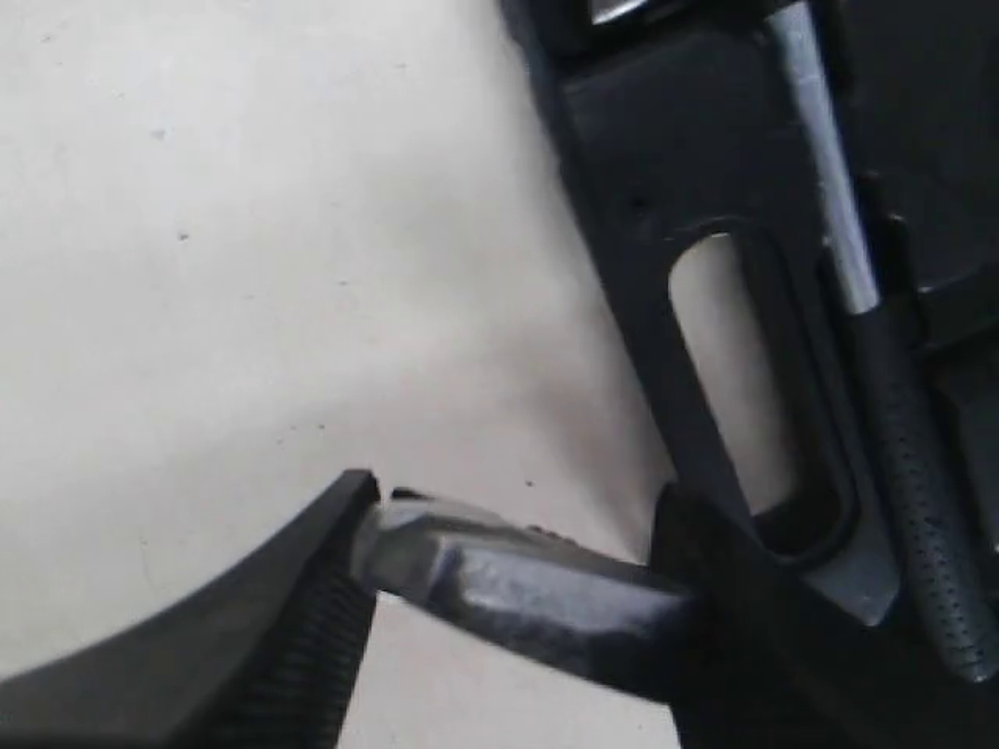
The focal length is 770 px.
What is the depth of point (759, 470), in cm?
23.0
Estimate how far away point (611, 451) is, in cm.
22.2
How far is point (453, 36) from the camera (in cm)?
19.1
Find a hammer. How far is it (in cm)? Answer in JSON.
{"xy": [837, 233], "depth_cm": 19.5}
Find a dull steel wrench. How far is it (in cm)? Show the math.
Position in the image: (500, 584)
Edges: (356, 531), (694, 651)
Span in pixels = √((694 - 356)² + (651 - 531)²) = 359 px
Physical span ≈ 4.3 cm
Depth = focal length · physical span / span in pixels = 770 · 4.3 / 359 = 9.2 cm
